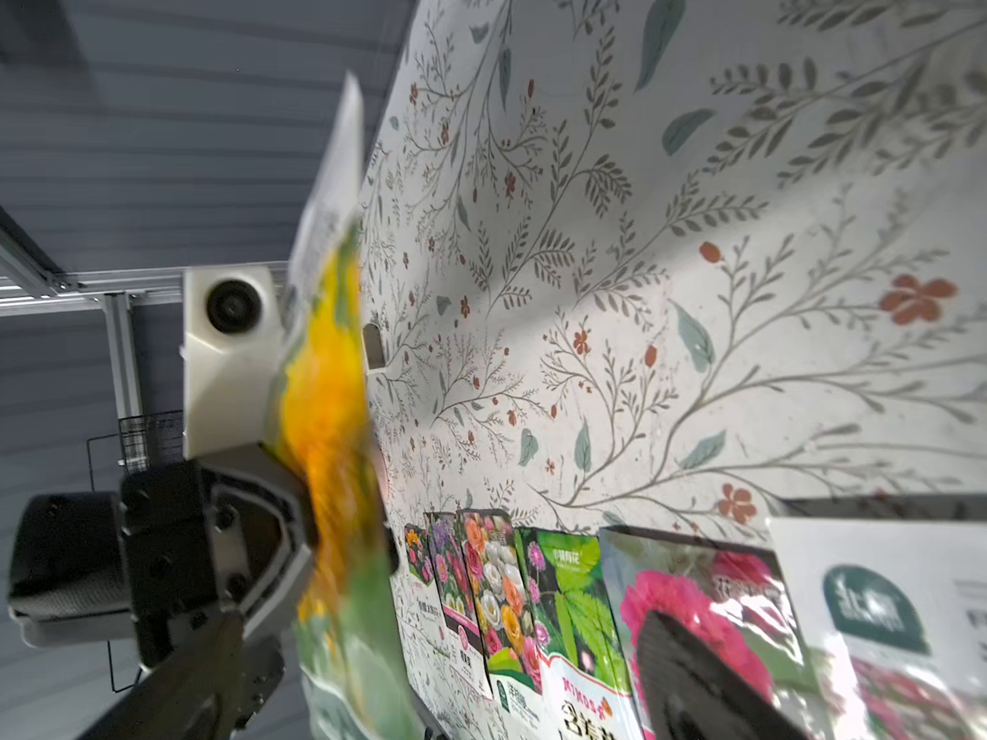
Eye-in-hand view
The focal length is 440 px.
[request] Would lining up on the Hollyhock packet @ (713, 584) mean heading right? Return a boolean.
[reply] true
[request] What distance along the pointing axis separates the jaws from the Hollyhock packet @ (713, 584), in mm? Digits only.
[reply] 74
